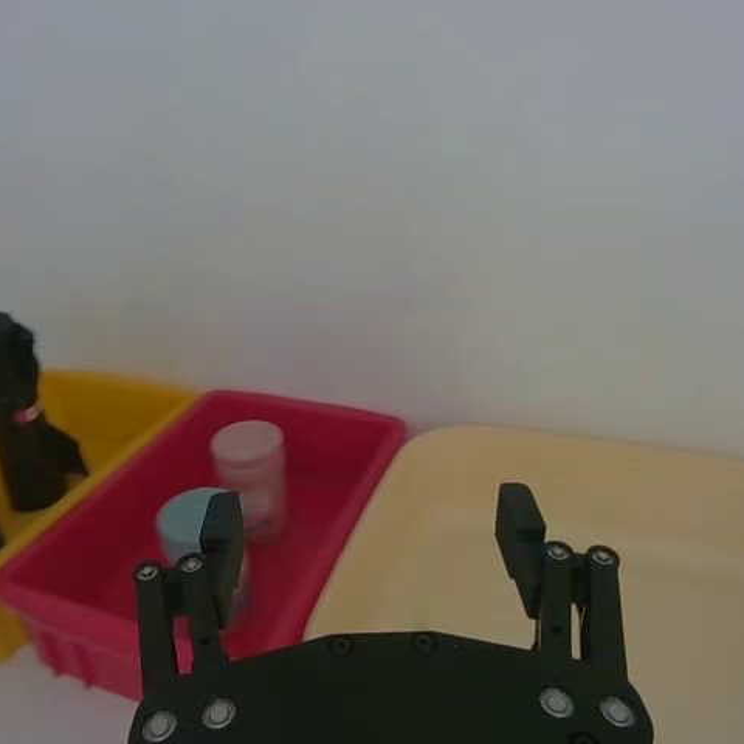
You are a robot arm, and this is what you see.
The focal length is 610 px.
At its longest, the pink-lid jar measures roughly 86 millimetres.
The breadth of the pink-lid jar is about 43 millimetres.
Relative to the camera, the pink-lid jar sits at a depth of 426 millimetres.
